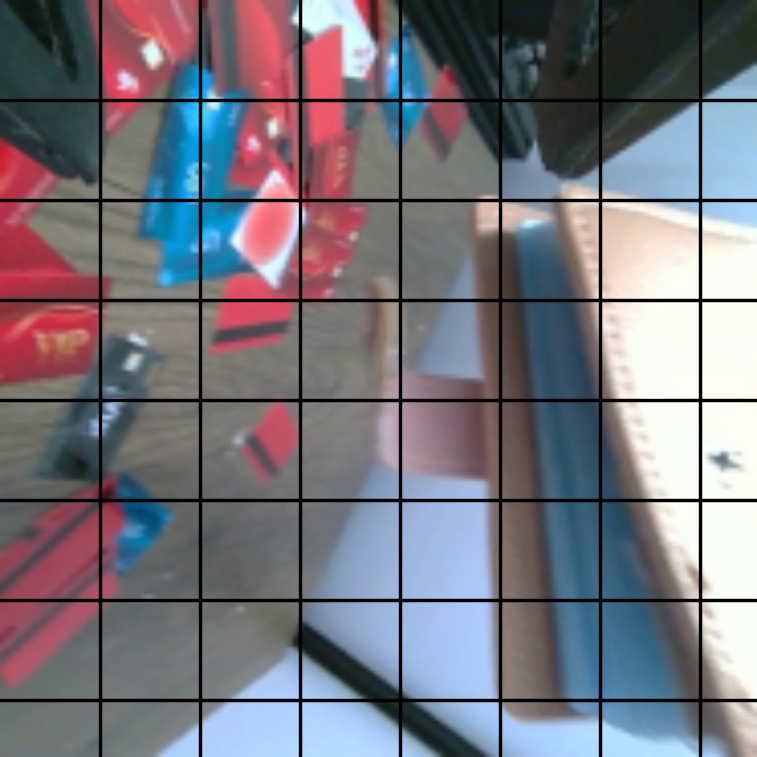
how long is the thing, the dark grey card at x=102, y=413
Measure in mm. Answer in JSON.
{"estimate_mm": 88}
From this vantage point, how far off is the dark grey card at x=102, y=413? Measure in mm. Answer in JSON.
{"estimate_mm": 351}
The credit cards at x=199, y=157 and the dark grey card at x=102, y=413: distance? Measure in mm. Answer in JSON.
{"estimate_mm": 150}
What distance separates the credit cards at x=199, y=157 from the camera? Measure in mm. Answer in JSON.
{"estimate_mm": 325}
